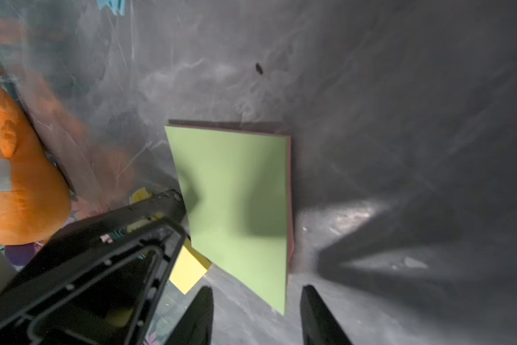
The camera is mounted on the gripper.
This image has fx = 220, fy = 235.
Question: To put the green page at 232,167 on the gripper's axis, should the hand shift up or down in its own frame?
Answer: up

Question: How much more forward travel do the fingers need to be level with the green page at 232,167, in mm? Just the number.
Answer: 29

